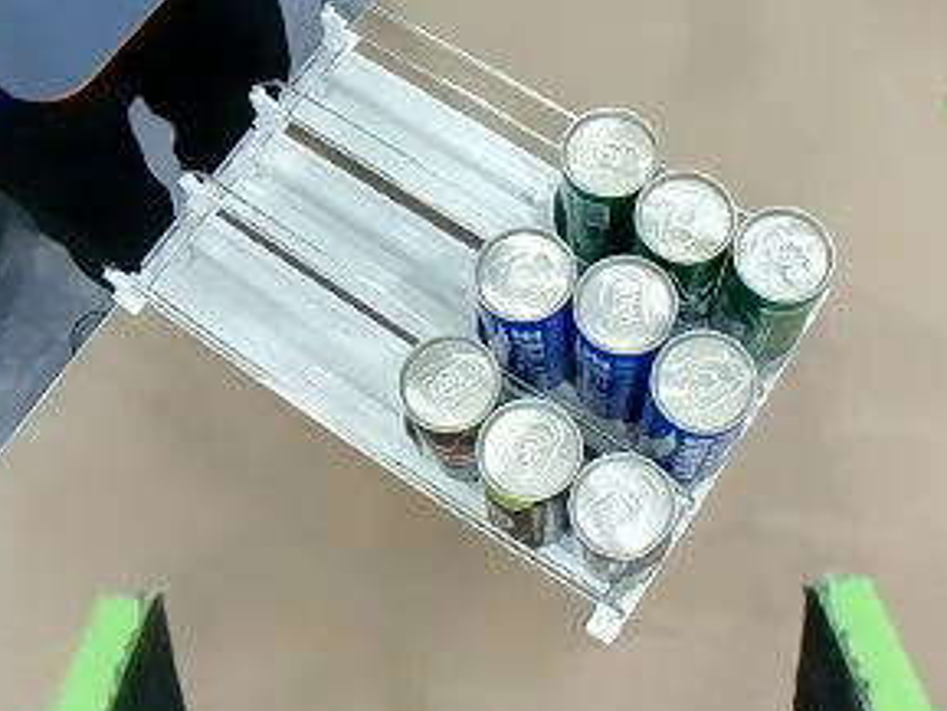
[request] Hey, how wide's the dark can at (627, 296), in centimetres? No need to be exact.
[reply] Around 4 cm across.
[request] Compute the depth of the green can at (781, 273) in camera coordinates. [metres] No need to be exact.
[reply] It's about 0.57 m away.
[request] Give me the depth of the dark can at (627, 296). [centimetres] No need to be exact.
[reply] Somewhere near 57 cm.
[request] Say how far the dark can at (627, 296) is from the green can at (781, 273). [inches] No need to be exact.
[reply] 3 in
